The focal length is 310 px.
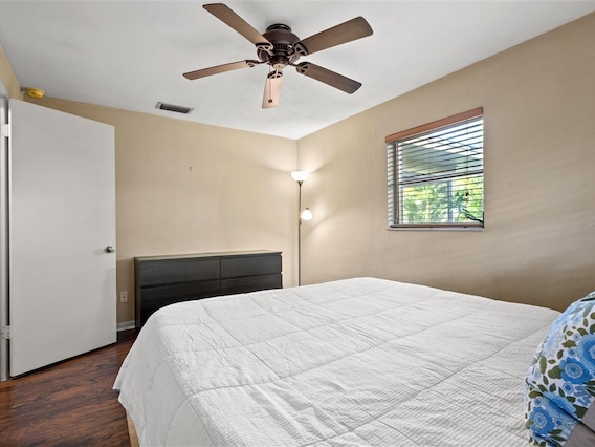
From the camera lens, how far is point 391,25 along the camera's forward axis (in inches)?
80.5

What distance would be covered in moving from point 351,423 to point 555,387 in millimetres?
453

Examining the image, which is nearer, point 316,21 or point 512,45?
point 316,21

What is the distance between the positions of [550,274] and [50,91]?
4374 mm

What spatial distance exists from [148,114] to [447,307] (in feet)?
11.5

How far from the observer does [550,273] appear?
2.18 metres

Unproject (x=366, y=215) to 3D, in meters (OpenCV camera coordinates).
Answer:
(0.76, -0.09, 3.56)

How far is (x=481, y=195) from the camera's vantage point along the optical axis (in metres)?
2.57

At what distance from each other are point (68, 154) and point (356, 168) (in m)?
2.85

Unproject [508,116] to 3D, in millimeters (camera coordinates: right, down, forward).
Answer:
(1552, -785, 2377)

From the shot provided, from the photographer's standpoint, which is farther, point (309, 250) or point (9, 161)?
point (309, 250)

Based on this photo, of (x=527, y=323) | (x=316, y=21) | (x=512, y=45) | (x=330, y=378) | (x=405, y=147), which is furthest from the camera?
(x=405, y=147)

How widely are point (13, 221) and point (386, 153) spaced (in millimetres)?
3325

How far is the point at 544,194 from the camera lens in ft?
7.23

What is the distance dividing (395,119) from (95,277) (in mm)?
3255

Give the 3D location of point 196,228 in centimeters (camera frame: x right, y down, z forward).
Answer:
(-125, 6, 383)

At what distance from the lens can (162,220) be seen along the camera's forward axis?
360cm

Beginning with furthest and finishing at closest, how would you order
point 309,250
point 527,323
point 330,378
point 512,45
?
1. point 309,250
2. point 512,45
3. point 527,323
4. point 330,378

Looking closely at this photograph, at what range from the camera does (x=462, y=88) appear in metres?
2.65

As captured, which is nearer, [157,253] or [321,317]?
[321,317]

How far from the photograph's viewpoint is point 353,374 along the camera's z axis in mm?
1056

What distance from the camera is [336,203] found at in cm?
396

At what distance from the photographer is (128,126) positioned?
3.38m
